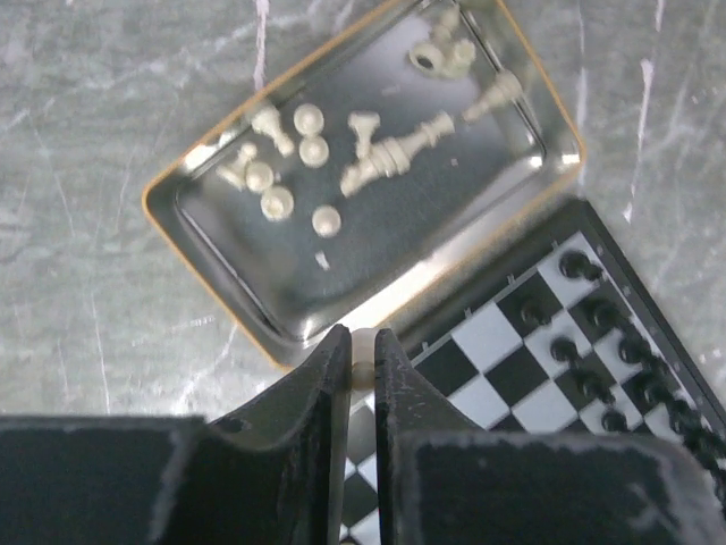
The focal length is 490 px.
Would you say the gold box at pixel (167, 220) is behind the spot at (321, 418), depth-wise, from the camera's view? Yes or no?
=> Yes.
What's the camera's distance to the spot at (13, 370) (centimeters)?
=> 29.4 centimeters.
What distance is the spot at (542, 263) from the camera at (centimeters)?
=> 27.9 centimeters.
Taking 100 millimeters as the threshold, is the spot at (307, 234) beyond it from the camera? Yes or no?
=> Yes.
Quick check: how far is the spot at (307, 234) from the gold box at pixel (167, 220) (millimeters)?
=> 75 millimeters.
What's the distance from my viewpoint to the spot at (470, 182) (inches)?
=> 11.1 inches.
